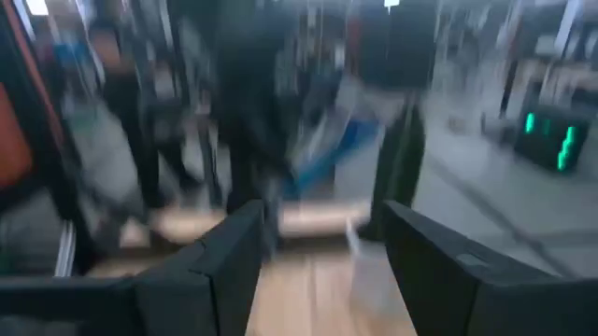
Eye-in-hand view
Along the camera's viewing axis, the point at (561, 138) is 279 centimetres out.
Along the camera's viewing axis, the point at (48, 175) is 59 centimetres out.
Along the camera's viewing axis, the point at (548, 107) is 304 centimetres out.
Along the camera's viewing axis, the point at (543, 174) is 273 centimetres out.
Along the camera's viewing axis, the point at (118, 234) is 75 centimetres out.
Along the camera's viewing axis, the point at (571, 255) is 179 centimetres out.
